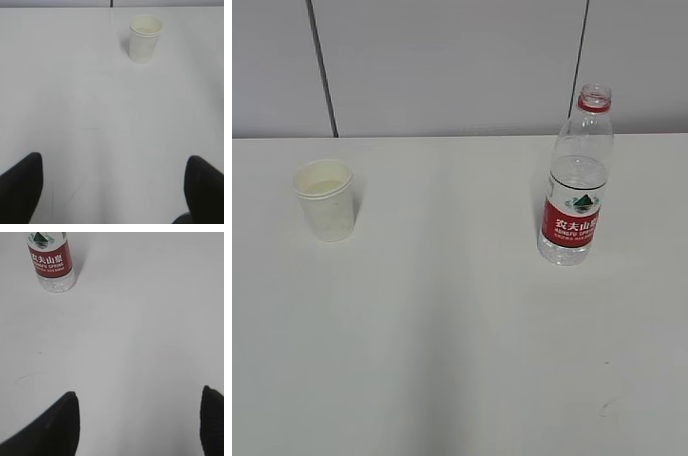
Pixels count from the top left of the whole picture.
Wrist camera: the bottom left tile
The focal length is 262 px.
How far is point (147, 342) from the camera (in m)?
0.427
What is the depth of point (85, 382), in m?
0.376
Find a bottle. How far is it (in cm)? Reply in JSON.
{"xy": [49, 261], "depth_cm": 43.4}
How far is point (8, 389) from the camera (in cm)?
36.2
